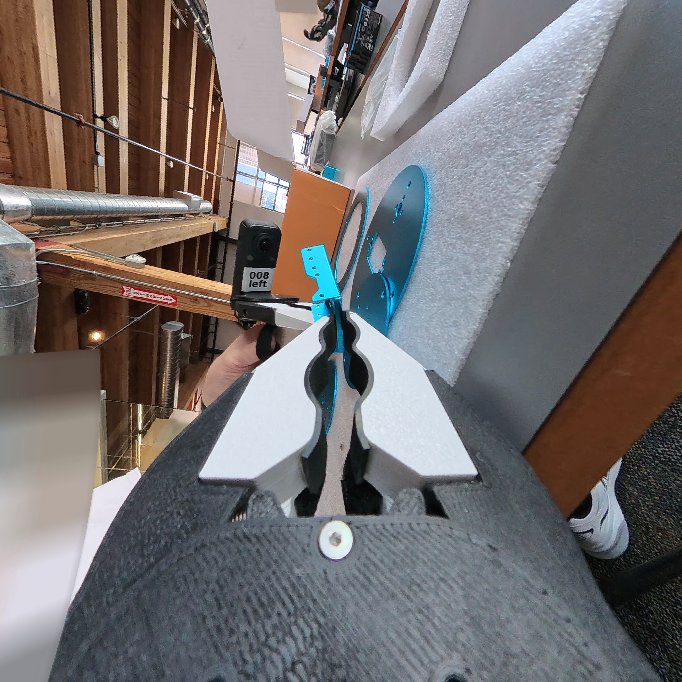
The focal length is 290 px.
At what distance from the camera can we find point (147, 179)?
484.5cm

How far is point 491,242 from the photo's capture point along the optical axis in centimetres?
9.6

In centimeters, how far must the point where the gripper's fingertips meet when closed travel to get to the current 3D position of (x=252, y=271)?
22.3

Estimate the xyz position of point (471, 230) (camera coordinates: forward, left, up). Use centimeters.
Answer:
(10.7, -4.9, 4.1)

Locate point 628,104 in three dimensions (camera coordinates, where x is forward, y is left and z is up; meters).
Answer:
(0.065, -0.066, 0.054)

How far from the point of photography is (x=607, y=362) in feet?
0.204

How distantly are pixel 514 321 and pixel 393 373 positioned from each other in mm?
39

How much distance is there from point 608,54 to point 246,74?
1.376 ft

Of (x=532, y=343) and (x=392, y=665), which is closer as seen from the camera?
(x=392, y=665)

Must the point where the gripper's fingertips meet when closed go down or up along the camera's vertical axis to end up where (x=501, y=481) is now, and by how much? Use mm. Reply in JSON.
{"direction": "down", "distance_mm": 44}

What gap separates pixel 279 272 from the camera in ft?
1.456

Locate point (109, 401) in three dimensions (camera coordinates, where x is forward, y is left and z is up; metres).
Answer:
(4.223, 3.420, -0.899)

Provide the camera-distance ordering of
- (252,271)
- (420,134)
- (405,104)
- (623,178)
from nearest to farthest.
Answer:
1. (623,178)
2. (420,134)
3. (405,104)
4. (252,271)

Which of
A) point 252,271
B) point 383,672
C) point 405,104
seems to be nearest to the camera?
point 383,672

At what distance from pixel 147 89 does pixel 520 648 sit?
21.668 feet

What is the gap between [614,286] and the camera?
0.198ft

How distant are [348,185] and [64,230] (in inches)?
155.59

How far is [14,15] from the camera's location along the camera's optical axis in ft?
7.686

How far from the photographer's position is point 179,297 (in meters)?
2.668

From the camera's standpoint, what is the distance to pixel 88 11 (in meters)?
2.859

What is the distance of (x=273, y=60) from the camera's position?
35.2cm

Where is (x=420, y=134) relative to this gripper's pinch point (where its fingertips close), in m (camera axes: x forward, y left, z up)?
(0.027, -0.052, 0.117)

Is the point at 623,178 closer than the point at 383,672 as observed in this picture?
No

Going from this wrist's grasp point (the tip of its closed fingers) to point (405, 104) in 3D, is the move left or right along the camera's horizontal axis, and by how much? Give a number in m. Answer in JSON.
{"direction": "right", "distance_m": 0.048}

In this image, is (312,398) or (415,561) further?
(312,398)

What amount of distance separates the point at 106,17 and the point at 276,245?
5.267 m

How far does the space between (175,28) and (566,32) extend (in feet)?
25.435
